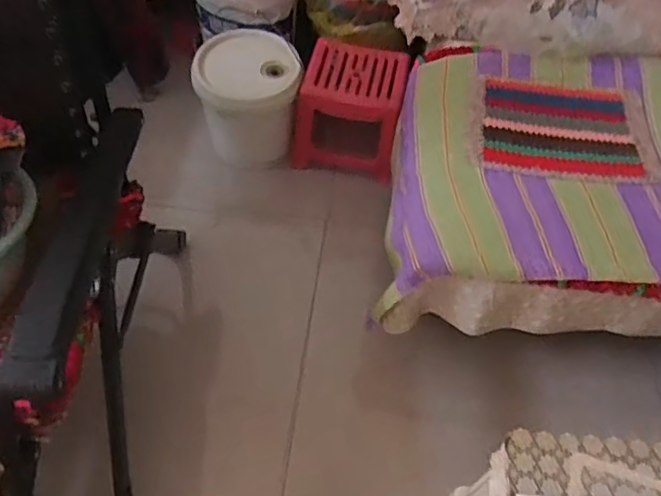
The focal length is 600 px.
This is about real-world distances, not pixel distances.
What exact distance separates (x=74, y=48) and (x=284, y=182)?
0.79 m

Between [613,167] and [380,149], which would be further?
[380,149]

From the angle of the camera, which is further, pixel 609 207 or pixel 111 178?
pixel 609 207

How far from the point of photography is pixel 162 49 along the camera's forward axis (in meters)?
1.03

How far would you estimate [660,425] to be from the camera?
1288 millimetres

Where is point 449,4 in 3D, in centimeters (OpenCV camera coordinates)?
(25.6, -52.4, 129.0)

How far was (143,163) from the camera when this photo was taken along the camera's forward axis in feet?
5.67

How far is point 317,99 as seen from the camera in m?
1.47

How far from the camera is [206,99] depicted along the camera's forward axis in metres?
1.46

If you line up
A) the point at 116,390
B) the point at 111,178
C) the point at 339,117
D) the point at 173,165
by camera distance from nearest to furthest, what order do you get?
the point at 111,178 → the point at 116,390 → the point at 339,117 → the point at 173,165

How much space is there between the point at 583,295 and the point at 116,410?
822 mm

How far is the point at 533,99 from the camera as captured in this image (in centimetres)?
125.9

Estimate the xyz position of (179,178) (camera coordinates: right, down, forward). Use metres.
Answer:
(-0.429, -0.198, 1.724)

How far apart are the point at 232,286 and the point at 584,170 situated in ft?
3.32

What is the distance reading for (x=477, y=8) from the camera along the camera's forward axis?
1.28 meters

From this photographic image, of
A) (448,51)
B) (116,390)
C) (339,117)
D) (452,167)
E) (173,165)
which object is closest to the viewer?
(116,390)

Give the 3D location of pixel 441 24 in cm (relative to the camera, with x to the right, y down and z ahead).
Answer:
(24.5, -49.4, 132.5)

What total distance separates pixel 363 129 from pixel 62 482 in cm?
101.1

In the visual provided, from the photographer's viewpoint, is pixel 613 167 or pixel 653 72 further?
pixel 653 72

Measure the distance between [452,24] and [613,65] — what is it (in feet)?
1.18

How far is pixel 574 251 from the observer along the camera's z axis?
1.04m

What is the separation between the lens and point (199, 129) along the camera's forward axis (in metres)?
1.67

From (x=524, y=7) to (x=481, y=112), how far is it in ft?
0.89
